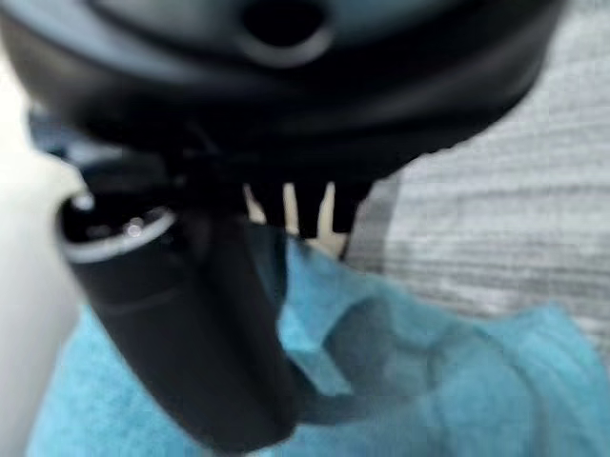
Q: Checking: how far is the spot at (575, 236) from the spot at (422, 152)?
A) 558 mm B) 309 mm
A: B
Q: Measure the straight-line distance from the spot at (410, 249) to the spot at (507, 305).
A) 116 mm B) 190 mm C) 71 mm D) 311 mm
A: A
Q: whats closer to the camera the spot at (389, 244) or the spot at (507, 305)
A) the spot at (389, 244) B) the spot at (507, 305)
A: B
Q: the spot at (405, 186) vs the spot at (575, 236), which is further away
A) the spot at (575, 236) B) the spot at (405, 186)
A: B
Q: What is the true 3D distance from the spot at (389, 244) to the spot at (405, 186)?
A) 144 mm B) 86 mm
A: B
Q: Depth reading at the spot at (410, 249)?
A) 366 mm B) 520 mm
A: A
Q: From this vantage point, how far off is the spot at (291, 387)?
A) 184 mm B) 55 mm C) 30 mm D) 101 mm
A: D
